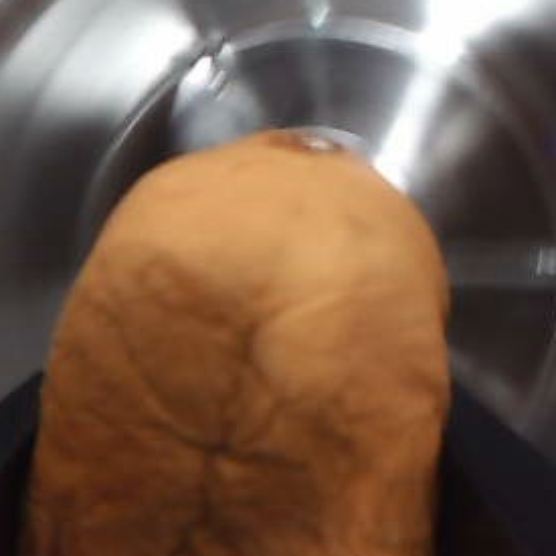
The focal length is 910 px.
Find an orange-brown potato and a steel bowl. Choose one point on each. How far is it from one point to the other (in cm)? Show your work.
Orange-brown potato: at (247, 393), depth ≈ 8.6 cm
Steel bowl: at (542, 59), depth ≈ 15.5 cm
Difference in the image plane ≈ 6.6 cm
Depth difference = 15.5 − 8.6 = 6.9 cm
Distance = √(difference in the image plane² + depth difference²) = √(6.6² + 6.9²) = 9.5 cm
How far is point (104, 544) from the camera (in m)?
0.09
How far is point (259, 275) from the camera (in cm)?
8.9
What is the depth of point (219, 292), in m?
0.09
